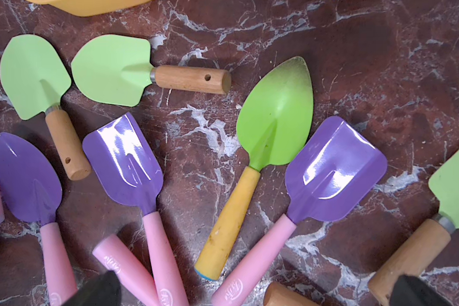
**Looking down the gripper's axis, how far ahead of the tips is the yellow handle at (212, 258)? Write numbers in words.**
Five inches

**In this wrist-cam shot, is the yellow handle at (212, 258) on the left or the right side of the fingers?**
Left

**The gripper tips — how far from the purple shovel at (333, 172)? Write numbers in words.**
Eight inches

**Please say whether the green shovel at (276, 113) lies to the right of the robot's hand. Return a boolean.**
True

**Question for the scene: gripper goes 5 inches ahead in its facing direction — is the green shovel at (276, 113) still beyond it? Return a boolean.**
True

